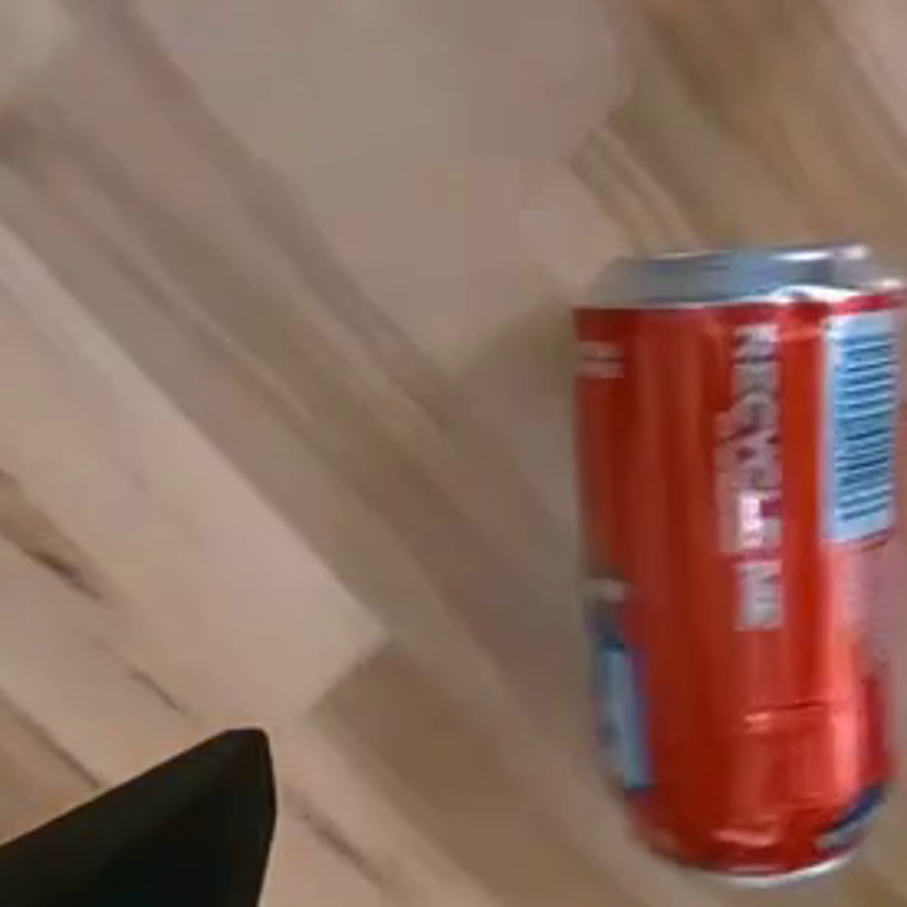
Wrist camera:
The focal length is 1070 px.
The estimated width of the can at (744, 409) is 58 mm.
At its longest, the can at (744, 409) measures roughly 122 mm.
